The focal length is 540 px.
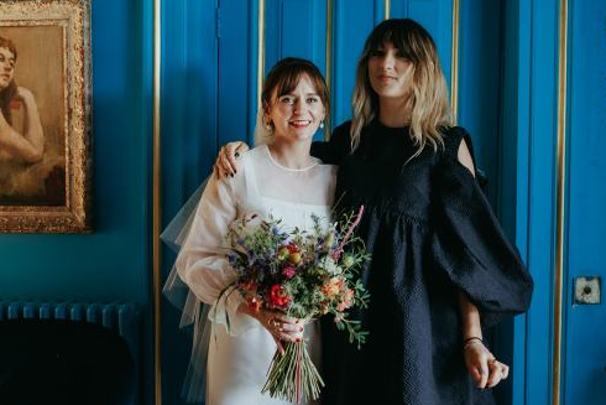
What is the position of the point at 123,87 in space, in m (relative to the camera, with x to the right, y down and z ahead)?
(-0.68, -0.44, 2.09)

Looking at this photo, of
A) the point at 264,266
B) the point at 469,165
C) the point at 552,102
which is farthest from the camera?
the point at 552,102

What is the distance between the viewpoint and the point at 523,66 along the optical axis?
6.18 feet

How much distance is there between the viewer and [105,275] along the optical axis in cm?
214

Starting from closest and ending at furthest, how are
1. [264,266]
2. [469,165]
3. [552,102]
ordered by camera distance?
[264,266], [469,165], [552,102]

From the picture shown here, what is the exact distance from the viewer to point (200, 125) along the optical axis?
2064 mm

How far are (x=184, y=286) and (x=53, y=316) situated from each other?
0.53 m

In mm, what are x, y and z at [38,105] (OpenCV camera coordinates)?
(-994, -364, 2089)

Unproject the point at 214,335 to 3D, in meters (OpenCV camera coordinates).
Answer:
(-0.25, 0.38, 1.58)

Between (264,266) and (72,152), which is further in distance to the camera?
(72,152)

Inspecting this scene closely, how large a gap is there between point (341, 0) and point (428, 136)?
81 cm

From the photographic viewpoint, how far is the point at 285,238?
4.42ft

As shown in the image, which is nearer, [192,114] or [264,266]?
[264,266]

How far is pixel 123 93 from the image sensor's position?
2.09 metres

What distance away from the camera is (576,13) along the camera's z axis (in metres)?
1.89

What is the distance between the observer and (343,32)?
2.08m

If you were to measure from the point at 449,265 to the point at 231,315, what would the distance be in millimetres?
621

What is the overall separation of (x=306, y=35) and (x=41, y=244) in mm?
1313

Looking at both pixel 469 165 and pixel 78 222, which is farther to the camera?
pixel 78 222

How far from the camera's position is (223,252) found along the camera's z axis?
1.57 metres

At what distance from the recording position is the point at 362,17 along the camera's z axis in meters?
2.08

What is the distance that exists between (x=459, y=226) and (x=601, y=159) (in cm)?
80

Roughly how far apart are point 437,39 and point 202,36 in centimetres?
89
